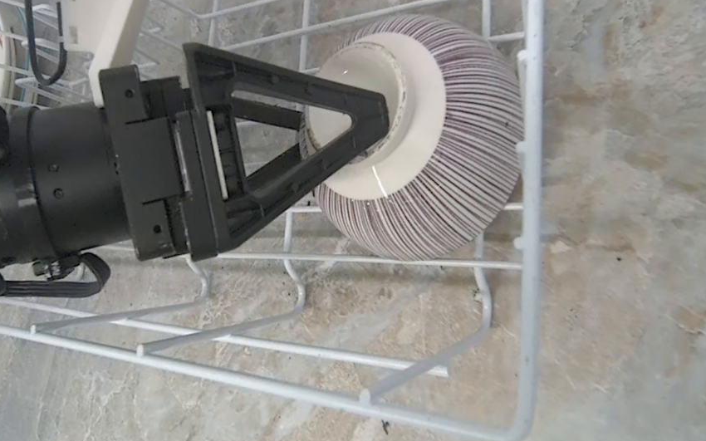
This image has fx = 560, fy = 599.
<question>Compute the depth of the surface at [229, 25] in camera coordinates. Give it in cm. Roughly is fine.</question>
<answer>Maybe 40 centimetres.</answer>
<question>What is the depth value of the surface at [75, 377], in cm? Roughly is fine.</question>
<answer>The depth is 44 centimetres.</answer>
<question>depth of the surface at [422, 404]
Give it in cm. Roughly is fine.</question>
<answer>Approximately 29 centimetres.</answer>
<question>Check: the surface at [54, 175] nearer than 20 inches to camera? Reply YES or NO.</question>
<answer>YES</answer>
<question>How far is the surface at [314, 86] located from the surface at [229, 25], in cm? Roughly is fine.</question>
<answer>That's roughly 23 centimetres.</answer>
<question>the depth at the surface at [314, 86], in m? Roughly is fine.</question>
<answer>I'd say 0.20 metres.</answer>
